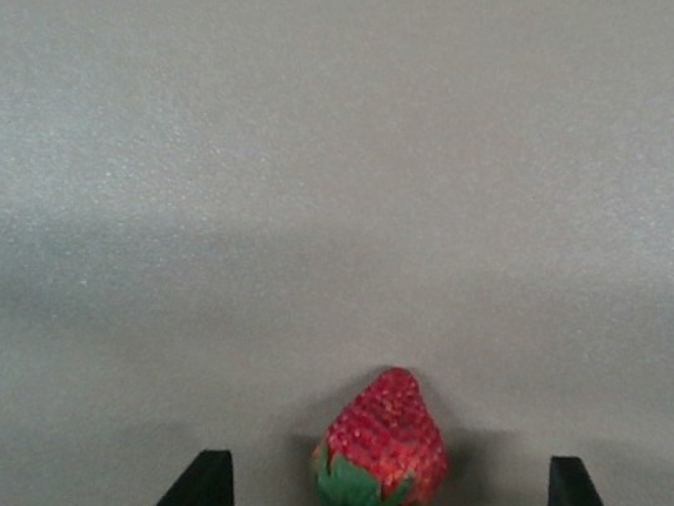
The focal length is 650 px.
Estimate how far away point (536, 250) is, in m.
0.17
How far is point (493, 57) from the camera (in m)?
0.17
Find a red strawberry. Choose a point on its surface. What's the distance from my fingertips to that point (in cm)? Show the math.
Where the fingertips would meet: at (390, 500), depth: about 16.4 cm
Red strawberry: at (380, 461), depth: about 14.3 cm
Forward = object depth - fingertip depth = 14.3 - 16.4 = -2.1 cm
Right of the fingertips: about -0.1 cm
Down from the fingertips: about -1.7 cm
Straight-line distance = sqrt(forward^2 + right^2 + down^2) = sqrt((-2.1)^2 + (-0.1)^2 + (-1.7)^2) = 2.7 cm
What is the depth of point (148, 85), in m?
0.17
